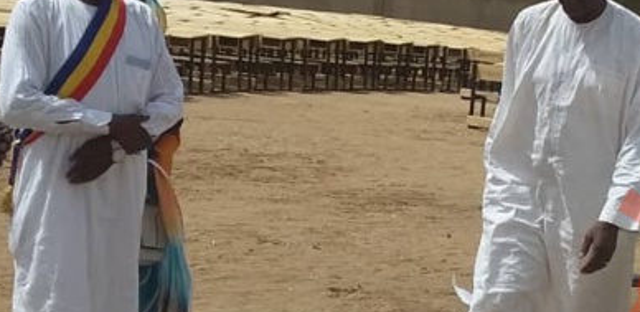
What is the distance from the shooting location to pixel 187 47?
20.6m

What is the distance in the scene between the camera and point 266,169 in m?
12.3

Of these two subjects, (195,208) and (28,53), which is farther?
(195,208)

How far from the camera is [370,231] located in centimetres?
939

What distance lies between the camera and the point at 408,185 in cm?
1186

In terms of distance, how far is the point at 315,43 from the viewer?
22.8 m

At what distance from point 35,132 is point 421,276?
4.23 meters

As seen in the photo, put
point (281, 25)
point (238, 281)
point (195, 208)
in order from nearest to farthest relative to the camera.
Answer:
point (238, 281), point (195, 208), point (281, 25)

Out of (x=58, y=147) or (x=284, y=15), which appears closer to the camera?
(x=58, y=147)

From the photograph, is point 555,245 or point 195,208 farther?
point 195,208

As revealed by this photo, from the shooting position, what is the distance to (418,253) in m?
8.72

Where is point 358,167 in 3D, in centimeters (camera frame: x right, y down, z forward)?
(40, 12, 1291)

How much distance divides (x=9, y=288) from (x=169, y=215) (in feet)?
8.97

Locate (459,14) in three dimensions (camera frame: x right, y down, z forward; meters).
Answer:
(4.36, -4.44, 39.46)

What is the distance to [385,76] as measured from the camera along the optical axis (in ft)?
81.6

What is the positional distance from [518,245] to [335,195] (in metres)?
6.72

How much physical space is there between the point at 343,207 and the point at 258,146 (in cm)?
373

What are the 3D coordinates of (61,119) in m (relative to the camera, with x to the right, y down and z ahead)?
(-0.80, -0.11, 4.00)

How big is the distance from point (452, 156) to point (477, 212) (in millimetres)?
3795

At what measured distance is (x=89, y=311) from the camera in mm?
4094

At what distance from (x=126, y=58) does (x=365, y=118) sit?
14.0 meters

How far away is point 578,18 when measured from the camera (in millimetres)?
4303

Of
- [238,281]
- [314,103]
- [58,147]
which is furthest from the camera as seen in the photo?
[314,103]
